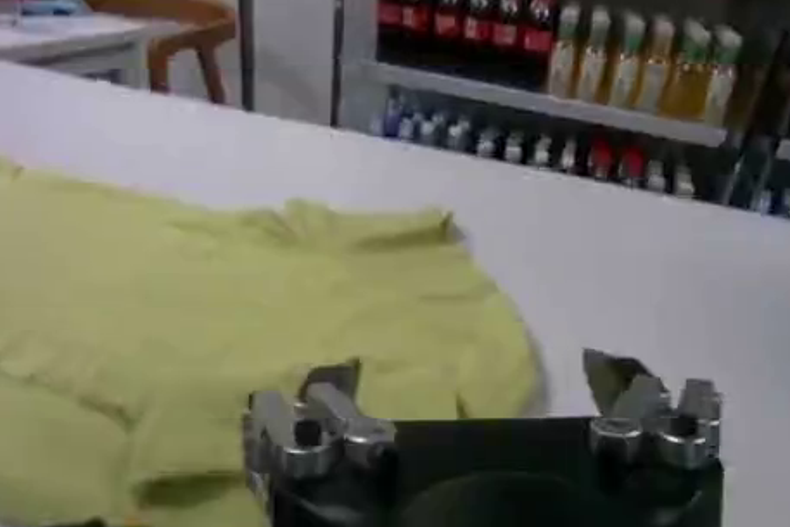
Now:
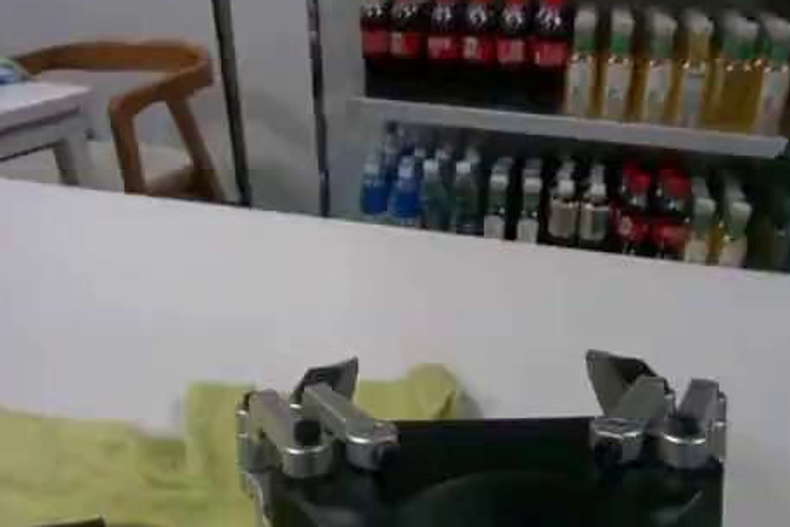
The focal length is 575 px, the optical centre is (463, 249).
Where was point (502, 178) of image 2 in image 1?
[488, 144]
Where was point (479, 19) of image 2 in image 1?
[480, 4]
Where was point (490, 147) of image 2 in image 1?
[479, 116]
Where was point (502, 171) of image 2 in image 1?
[488, 138]
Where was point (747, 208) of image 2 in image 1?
[691, 187]
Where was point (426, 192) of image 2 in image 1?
hidden
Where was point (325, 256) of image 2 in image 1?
[360, 154]
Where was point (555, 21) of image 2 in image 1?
[544, 13]
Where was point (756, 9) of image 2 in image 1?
[713, 21]
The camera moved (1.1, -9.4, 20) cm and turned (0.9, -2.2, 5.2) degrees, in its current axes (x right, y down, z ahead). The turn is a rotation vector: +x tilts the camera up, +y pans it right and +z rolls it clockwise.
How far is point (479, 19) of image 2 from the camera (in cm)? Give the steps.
Match in image 1: (480, 4)
Lens distortion: small
With the camera's turn undone = (480, 4) rotated by (-0.9, 2.2, -5.2) degrees = (480, 13)
Disparity in y = 13 − 19 = -6 px, too small to triangulate
Depth by eye ≈ 113.3 cm
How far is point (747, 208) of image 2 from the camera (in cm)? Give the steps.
Match in image 1: (691, 187)
Lens distortion: small
With the camera's turn undone = (691, 187) rotated by (-0.9, 2.2, -5.2) degrees = (710, 174)
Disparity in x = 710 − 747 = -37 px
Pixels from centre = 710 − 463 = 247 px
Depth = (focal length × move right − pixels from centre × move ahead) ÷ disparity = (575 × 1.1 − 247 × 20) ÷ (-37) = (632.5 − 4940) ÷ (-37) = -4307.5 ÷ (-37) = 116.4 cm
